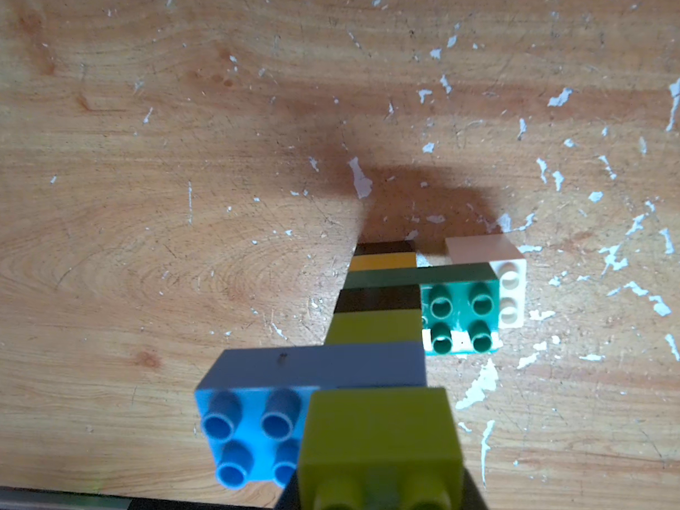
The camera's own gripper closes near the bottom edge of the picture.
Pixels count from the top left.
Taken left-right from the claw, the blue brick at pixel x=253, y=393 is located 3 centimeters to the left.
